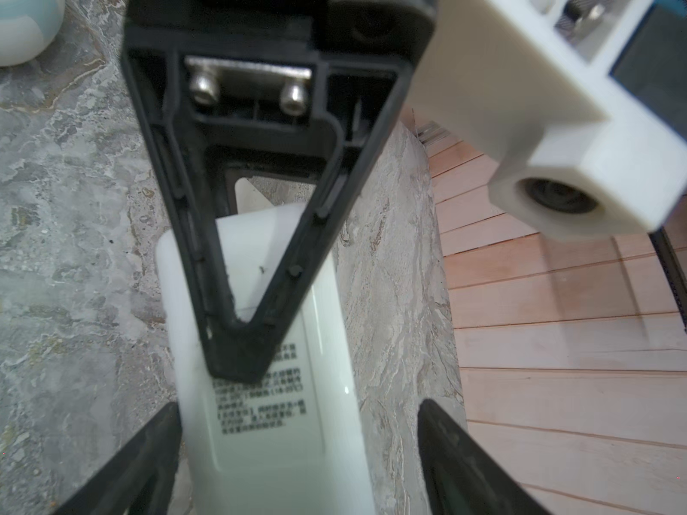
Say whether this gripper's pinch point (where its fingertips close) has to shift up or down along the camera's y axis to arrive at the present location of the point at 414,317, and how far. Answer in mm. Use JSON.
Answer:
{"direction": "down", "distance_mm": 36}

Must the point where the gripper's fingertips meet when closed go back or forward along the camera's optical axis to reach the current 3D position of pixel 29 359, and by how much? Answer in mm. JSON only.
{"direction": "forward", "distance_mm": 39}

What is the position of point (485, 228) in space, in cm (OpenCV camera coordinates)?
(26.5, -5.2, 60.4)

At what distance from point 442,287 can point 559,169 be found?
0.504 m

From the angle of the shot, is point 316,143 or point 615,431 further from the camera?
point 615,431

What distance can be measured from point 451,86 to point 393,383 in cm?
34.9

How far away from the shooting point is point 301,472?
0.262 feet

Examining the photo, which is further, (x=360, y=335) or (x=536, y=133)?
(x=360, y=335)

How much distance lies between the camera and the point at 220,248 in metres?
0.075

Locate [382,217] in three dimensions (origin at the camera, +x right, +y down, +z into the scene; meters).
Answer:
(0.056, -0.059, 0.465)

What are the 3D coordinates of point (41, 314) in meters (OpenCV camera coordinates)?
(-0.173, 0.031, 0.140)

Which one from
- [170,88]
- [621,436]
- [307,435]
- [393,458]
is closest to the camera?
[170,88]

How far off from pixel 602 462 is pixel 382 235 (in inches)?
15.21

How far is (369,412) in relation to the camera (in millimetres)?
332

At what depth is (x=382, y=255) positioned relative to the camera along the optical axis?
1.432ft

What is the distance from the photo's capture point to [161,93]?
6.4 cm

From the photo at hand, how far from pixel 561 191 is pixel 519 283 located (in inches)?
20.03

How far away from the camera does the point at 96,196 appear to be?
0.174 metres

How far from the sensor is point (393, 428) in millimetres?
358

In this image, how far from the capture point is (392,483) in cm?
33.3

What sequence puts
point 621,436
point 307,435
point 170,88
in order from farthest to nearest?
point 621,436
point 307,435
point 170,88

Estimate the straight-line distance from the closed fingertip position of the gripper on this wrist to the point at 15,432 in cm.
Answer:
15.8

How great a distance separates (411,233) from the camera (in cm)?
52.9

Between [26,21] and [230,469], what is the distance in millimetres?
250

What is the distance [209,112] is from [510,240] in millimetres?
603

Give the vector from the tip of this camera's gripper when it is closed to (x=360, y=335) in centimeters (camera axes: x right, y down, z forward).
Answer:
(3.3, 3.8, 25.9)
